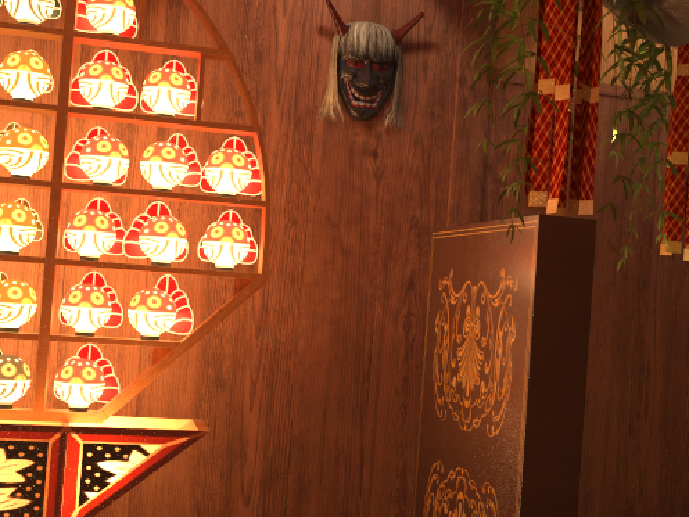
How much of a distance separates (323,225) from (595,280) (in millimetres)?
1059

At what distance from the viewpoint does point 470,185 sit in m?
4.51

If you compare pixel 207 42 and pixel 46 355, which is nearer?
pixel 46 355

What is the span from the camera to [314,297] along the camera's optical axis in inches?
174

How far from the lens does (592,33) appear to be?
2.98m

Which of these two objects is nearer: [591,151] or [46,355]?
[591,151]

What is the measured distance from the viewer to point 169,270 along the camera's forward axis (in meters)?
3.71

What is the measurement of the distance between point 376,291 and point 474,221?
1.48 ft

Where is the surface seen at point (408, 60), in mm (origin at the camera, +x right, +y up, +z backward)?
(235, 724, -4491)

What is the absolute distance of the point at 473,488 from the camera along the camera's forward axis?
3108 millimetres

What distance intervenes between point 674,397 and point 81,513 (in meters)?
2.31

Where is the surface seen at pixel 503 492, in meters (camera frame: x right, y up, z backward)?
(0.38, -0.56, -2.91)

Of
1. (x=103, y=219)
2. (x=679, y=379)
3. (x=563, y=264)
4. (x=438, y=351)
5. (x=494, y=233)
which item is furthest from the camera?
(x=679, y=379)

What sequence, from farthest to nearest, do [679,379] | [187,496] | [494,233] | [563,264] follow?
[679,379] > [187,496] > [494,233] > [563,264]

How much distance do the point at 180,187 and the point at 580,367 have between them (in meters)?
1.93

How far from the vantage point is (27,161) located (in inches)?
144

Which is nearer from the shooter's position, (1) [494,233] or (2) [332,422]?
(1) [494,233]

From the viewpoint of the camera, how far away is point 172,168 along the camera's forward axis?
3707mm

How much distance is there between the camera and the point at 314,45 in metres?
4.43

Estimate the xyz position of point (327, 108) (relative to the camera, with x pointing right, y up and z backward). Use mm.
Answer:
(-55, 533, -4417)

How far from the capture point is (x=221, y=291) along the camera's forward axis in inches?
171

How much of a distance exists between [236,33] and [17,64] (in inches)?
37.8

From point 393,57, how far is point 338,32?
21cm
